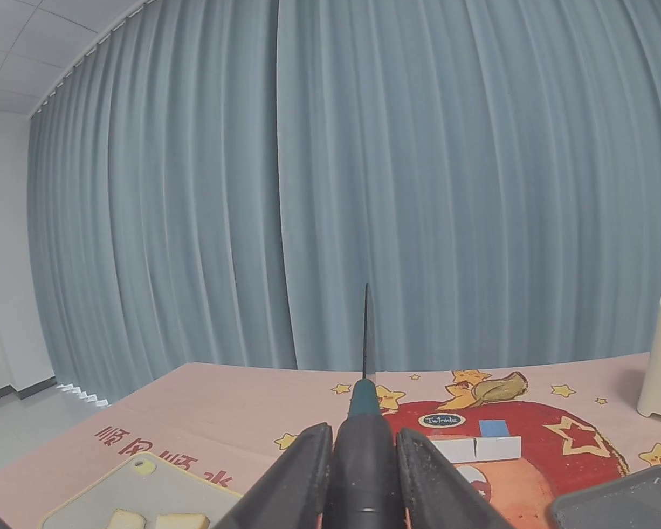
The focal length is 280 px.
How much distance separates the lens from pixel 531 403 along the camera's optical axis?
12.91 inches

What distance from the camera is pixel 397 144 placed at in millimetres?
957

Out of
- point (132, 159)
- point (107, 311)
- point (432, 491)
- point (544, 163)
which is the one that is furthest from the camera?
point (107, 311)

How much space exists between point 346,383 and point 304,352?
0.629 m

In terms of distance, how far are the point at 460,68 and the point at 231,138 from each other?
3.163 feet

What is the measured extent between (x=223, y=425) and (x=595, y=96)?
4.821 ft

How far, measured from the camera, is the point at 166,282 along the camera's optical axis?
1388 mm

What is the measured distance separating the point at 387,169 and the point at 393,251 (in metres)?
0.298

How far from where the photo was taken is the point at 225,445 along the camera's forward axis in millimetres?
345

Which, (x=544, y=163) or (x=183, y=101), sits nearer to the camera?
(x=544, y=163)

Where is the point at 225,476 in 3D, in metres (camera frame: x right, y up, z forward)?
(-0.137, -0.256, 0.282)

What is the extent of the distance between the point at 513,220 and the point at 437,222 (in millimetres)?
270

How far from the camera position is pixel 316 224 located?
1.088 m

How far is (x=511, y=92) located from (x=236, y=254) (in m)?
1.256

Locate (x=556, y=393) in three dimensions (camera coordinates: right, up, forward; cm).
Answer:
(35.7, -20.4, 33.0)

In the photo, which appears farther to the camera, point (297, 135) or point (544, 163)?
point (297, 135)

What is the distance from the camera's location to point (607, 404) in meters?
0.261

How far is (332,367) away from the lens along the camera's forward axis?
109.7cm

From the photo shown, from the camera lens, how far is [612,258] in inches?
28.53

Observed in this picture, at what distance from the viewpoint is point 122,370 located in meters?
1.623

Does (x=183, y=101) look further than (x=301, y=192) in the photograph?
Yes

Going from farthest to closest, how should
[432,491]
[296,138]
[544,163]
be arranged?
1. [296,138]
2. [544,163]
3. [432,491]

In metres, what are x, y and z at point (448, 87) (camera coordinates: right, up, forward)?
(0.411, 0.659, 0.878)
